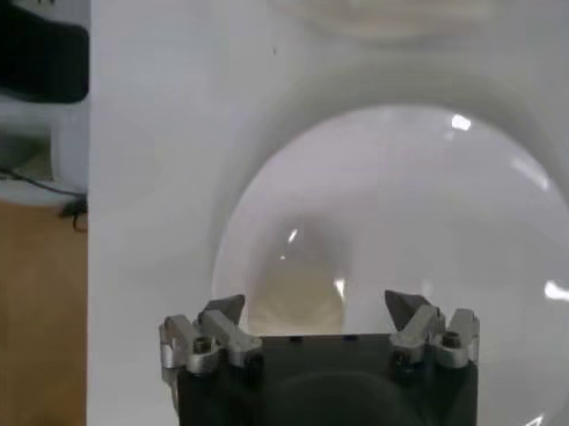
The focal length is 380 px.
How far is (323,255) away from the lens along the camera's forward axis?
33.0 centimetres

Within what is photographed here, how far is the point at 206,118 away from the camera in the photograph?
340 mm

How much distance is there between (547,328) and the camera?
318 millimetres

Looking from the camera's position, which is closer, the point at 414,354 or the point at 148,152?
the point at 414,354

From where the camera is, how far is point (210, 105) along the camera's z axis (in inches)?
13.40

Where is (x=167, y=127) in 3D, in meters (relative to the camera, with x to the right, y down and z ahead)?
(-0.102, -0.074, 0.340)

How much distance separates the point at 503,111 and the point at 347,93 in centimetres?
14.3

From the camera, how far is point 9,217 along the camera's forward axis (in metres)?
1.09

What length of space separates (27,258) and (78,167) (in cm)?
41.4

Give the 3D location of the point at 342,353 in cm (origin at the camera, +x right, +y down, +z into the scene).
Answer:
(2.4, 5.8, 15.5)

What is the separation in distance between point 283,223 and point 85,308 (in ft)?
3.21

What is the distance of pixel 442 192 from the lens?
1.073ft

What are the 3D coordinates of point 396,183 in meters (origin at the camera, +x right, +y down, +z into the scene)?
(0.098, -0.026, 0.328)

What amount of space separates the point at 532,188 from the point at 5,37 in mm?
882

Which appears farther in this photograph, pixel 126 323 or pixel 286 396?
pixel 126 323

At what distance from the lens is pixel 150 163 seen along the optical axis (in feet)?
1.11

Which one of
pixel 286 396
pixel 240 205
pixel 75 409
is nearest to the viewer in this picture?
pixel 286 396

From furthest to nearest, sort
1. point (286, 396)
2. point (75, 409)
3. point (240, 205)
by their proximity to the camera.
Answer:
point (75, 409), point (240, 205), point (286, 396)

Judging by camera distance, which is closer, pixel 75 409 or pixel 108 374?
pixel 108 374

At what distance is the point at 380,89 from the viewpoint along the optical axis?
1.109 ft

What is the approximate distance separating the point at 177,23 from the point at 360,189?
0.712 ft

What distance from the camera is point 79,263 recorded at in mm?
1086

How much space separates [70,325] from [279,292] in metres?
1.00
